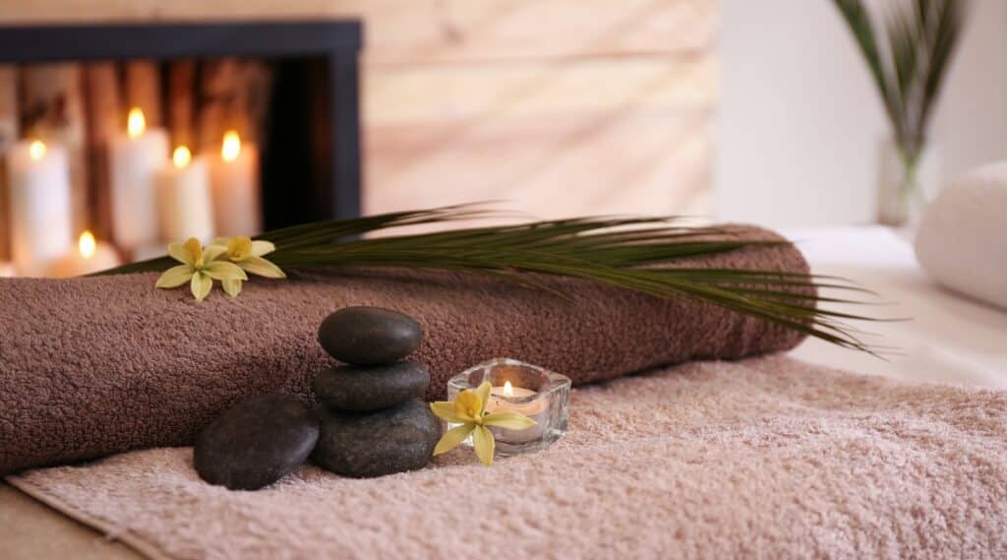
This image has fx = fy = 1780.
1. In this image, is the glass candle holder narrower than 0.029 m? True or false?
False
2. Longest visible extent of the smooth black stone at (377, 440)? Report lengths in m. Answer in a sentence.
In the real world, the longest dimension of the smooth black stone at (377, 440) is about 0.068 m.
